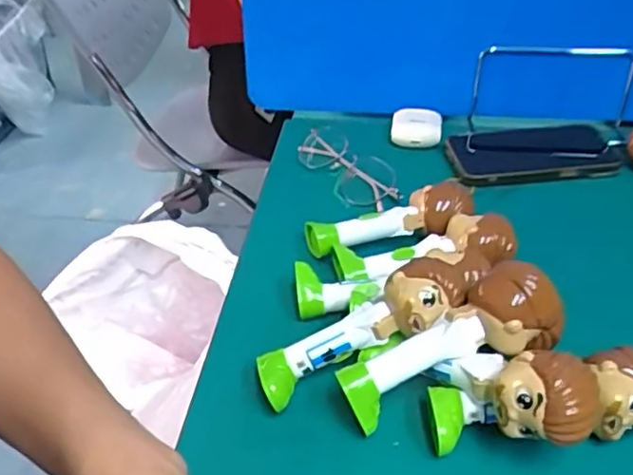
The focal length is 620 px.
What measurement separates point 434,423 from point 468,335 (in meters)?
0.05

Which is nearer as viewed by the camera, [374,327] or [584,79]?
[374,327]

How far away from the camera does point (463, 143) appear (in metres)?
0.66

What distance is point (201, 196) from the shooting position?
116.1 cm

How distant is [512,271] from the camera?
0.33 meters

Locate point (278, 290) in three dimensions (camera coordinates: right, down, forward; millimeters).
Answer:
(-27, 37, 442)

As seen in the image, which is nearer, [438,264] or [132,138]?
[438,264]

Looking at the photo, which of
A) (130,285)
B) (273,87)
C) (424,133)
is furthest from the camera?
(130,285)

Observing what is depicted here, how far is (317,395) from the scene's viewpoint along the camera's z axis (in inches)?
13.87

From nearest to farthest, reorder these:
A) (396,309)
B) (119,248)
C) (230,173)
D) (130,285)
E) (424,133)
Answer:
(396,309) → (424,133) → (119,248) → (130,285) → (230,173)

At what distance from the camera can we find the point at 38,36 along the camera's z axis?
2.62m

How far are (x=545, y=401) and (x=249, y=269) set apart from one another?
0.821ft

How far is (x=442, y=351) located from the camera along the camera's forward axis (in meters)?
0.33

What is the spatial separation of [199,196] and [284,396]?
2.831 feet

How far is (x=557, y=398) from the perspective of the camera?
0.919ft

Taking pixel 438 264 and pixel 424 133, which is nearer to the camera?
pixel 438 264

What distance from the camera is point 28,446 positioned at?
0.30m

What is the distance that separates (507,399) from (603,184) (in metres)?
0.34

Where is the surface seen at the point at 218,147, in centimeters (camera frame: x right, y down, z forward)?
(-20.7, -18.9, 131.4)

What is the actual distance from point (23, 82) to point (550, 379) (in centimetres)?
248.2

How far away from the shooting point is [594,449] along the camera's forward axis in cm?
32.8

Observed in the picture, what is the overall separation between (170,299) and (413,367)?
29.23 inches

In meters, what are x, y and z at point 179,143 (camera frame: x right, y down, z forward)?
(-0.340, -0.232, 1.552)
